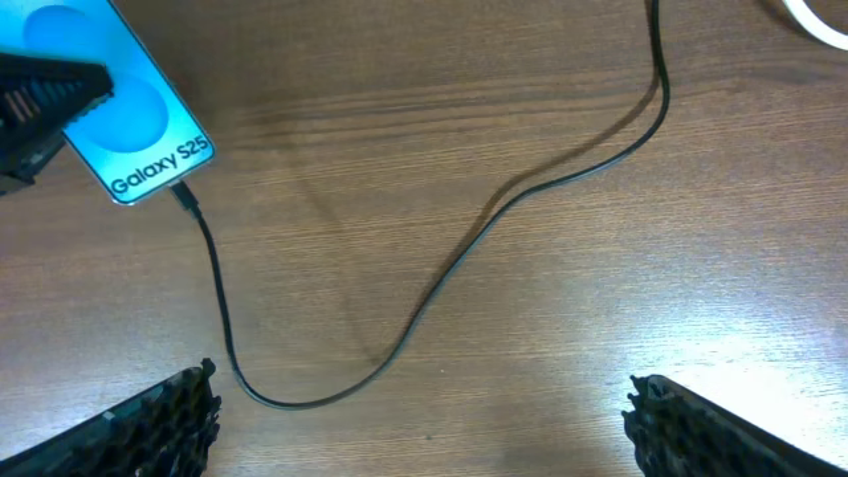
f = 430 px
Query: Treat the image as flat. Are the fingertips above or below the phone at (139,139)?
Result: In the image, the fingertips are below the phone at (139,139).
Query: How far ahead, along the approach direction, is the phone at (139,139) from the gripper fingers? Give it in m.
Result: Roughly 0.202 metres ahead of the tips.
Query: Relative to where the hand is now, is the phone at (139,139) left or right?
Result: It's left for the phone at (139,139).
